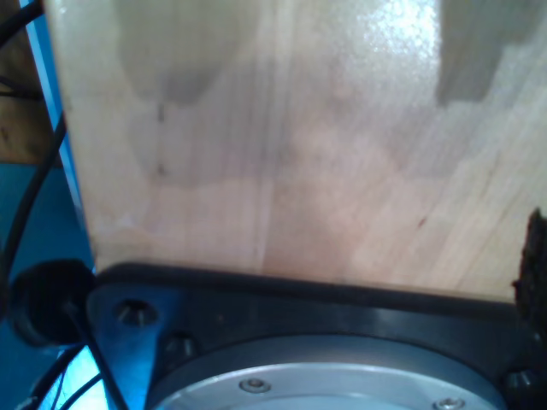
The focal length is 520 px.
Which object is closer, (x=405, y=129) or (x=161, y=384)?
(x=405, y=129)

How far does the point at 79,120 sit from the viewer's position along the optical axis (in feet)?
0.345

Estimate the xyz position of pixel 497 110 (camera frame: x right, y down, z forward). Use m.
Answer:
(0.043, -0.019, 0.100)

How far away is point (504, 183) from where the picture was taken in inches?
4.42

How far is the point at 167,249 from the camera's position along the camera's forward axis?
131mm

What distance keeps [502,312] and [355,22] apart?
0.090 m

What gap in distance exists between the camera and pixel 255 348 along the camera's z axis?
0.136 meters

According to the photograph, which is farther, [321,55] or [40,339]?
[40,339]

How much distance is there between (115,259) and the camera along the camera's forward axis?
0.439ft

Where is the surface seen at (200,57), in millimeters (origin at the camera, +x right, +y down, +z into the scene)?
(-13, -27, 95)

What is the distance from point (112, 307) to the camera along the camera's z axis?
0.138 m

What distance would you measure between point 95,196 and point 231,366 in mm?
56

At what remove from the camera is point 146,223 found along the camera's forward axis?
0.409 feet

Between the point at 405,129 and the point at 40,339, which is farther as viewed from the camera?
the point at 40,339

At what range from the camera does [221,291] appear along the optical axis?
0.436ft

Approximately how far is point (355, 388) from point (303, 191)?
59 millimetres

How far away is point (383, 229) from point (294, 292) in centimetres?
3.0
